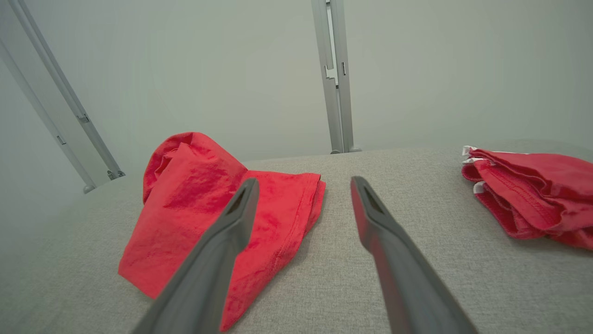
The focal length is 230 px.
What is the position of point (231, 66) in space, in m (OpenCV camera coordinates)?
(-0.197, -0.303, 0.697)

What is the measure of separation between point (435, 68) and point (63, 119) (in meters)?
1.279

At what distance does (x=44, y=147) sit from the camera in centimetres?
76.1

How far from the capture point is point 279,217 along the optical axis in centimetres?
26.5

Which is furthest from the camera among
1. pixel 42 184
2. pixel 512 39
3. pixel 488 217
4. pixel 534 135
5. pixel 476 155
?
pixel 42 184

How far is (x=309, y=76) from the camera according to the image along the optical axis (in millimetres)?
669

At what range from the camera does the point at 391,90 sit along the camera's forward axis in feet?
2.125

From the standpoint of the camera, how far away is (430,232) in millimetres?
239

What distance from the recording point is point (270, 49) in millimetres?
653

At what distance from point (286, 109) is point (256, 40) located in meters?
0.212

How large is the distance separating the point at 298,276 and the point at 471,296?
14.8 centimetres

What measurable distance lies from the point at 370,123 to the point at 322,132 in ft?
0.492

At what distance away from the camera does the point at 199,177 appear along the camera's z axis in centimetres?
27.4

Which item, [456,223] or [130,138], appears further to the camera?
[130,138]

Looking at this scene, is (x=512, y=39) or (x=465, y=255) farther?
(x=512, y=39)

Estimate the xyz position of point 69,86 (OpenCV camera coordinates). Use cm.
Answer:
(-87.6, -30.3, 84.0)

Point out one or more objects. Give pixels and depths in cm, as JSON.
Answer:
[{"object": "garment", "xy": [203, 208], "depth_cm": 26.8}]

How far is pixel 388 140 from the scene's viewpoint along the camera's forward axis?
72.0 centimetres
